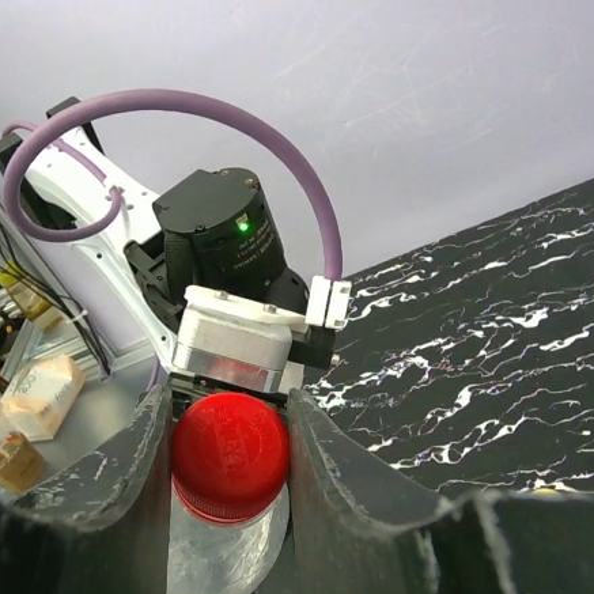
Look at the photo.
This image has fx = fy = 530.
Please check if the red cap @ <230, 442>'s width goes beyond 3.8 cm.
nope
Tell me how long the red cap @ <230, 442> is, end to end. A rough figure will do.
roughly 3 cm
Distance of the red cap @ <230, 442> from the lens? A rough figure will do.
roughly 12 cm
